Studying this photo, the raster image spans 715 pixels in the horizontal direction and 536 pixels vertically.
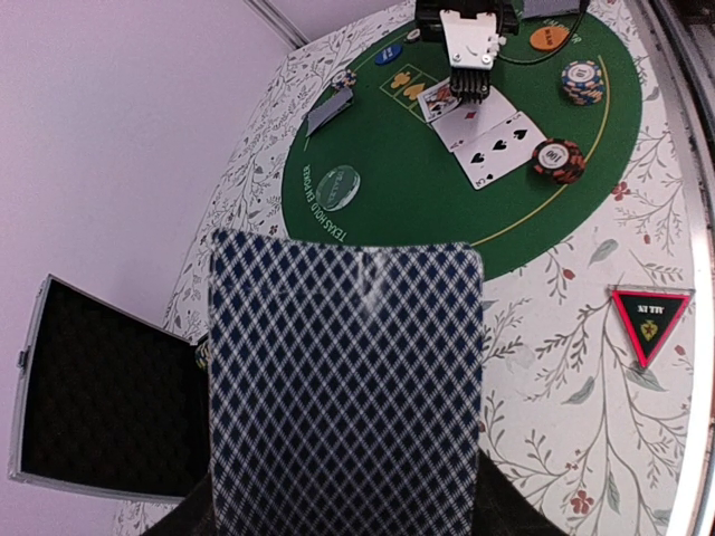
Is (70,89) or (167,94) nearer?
(70,89)

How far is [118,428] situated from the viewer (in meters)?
0.30

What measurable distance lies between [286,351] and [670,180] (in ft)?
1.05

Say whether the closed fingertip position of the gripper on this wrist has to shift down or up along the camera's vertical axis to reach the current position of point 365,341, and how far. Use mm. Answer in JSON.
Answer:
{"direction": "up", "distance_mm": 37}

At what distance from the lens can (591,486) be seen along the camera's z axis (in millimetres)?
187

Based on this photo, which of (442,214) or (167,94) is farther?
(167,94)

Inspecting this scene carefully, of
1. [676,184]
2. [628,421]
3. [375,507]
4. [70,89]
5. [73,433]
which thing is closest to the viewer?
[375,507]

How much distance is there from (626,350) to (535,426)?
0.08 metres

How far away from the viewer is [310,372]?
0.07m

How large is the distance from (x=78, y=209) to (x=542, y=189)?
24.37 inches

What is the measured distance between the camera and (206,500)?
0.06m

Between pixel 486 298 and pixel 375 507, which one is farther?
pixel 486 298

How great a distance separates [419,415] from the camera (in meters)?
0.07

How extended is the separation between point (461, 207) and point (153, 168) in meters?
0.52

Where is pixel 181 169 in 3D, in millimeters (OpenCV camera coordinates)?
(-312, -169, 626)

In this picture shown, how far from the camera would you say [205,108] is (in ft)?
2.15

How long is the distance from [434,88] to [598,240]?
28.4 centimetres

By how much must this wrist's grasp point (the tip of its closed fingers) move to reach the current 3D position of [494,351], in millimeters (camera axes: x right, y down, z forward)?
(106, 15, 177)

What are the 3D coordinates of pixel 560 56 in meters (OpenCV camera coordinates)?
(0.229, -0.230, 0.339)

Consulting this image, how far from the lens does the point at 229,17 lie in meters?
0.68

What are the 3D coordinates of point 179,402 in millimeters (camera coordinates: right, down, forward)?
(-202, 161, 387)

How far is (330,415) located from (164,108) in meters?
0.69

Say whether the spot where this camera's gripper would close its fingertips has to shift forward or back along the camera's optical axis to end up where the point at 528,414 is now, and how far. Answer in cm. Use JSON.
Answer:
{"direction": "forward", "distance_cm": 14.1}

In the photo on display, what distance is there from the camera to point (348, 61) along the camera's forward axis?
1.969ft

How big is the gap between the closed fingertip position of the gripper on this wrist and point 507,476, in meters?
0.20

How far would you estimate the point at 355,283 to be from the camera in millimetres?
75

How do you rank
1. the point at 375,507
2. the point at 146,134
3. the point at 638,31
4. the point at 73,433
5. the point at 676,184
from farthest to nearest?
the point at 146,134
the point at 638,31
the point at 73,433
the point at 676,184
the point at 375,507
